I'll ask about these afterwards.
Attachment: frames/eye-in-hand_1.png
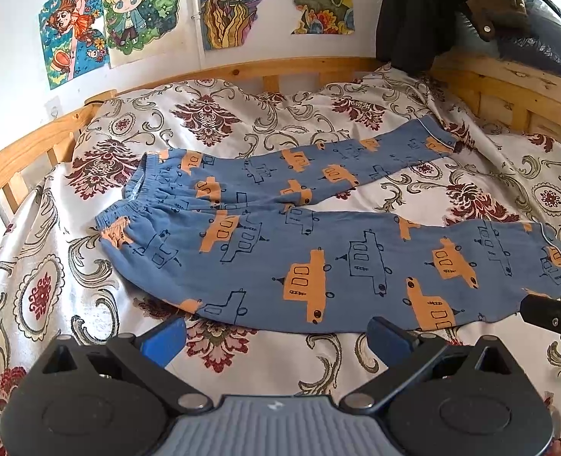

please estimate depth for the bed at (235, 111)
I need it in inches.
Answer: 26.7 inches
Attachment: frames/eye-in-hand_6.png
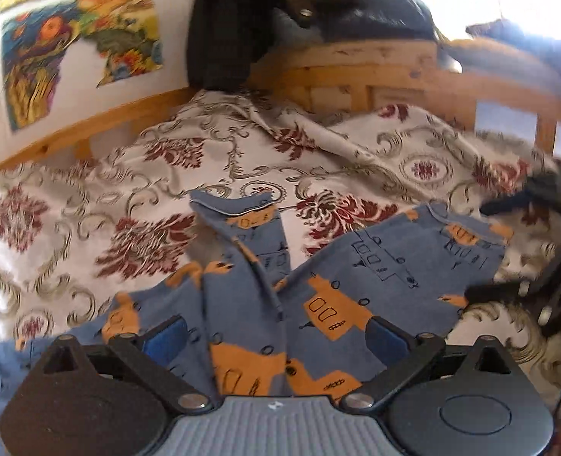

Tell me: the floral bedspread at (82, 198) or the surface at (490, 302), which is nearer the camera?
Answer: the surface at (490, 302)
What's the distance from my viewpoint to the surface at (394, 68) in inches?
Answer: 21.8 inches
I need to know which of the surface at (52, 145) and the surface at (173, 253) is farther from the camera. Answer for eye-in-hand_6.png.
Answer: the surface at (52, 145)
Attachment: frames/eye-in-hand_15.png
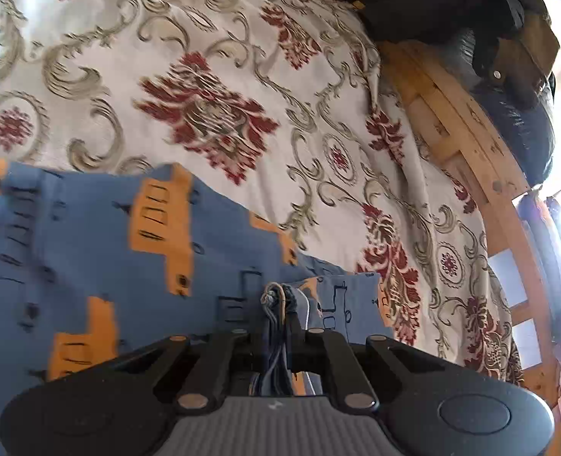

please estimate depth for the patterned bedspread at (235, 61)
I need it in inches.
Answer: 14.0 inches
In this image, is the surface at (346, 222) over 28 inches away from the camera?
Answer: nope
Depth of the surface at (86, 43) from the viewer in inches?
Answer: 7.8 inches
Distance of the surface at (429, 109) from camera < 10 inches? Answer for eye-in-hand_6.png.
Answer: nope
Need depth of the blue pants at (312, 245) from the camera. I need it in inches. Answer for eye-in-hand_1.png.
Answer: 13.2 inches
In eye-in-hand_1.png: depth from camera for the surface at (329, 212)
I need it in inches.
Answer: 15.5 inches
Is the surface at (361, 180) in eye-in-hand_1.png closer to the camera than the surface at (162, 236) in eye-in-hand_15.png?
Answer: nope
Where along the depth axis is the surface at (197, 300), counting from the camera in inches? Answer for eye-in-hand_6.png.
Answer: 8.8 inches
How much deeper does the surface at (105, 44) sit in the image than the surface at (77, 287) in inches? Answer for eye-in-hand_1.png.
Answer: 17.5 inches
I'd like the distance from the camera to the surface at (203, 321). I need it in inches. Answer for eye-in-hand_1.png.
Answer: 9.8 inches
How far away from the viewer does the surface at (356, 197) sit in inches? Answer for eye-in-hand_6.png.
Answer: 16.2 inches
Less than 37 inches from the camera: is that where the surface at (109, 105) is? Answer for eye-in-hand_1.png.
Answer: yep
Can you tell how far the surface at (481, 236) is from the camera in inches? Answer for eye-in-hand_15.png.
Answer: 17.5 inches
